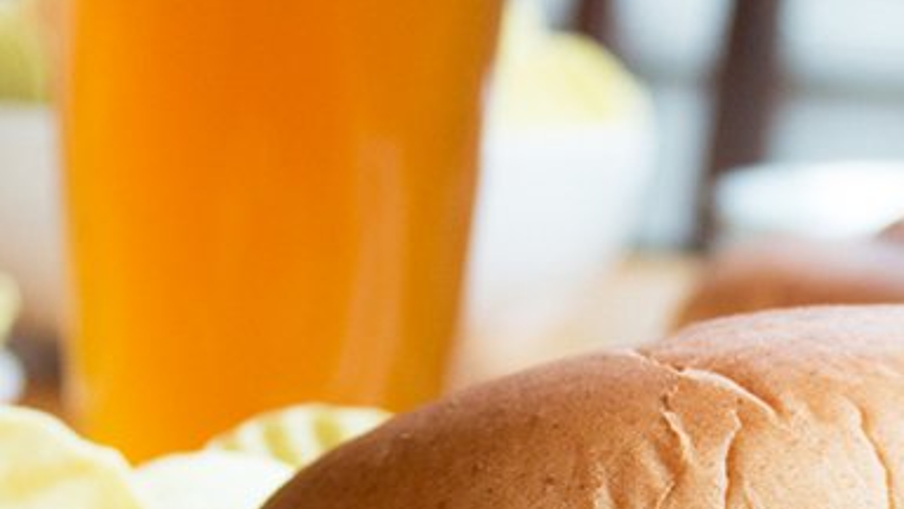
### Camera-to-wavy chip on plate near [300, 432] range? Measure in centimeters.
47.1 cm

